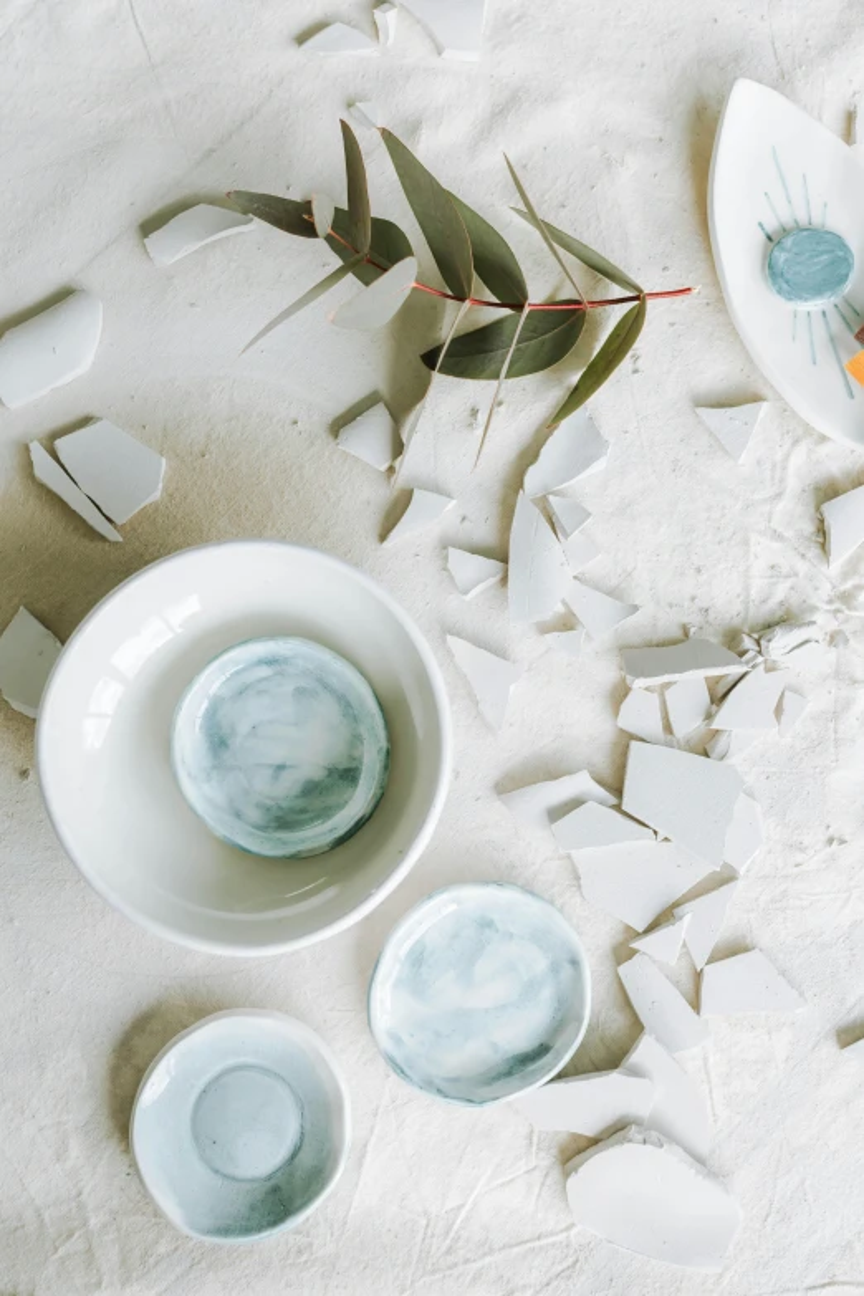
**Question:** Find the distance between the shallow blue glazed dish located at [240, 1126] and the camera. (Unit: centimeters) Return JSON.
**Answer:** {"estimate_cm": 61.6}

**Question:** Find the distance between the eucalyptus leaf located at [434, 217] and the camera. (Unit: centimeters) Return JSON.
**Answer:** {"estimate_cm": 56.7}

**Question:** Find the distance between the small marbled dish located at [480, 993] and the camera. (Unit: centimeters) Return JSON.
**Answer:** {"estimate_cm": 61.9}

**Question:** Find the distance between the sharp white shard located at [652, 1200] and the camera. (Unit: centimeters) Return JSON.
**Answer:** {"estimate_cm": 63.2}

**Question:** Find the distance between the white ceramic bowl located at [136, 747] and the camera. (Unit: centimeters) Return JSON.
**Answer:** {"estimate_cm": 58.0}

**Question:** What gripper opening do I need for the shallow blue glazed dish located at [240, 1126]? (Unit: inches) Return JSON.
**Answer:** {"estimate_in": 3.7}

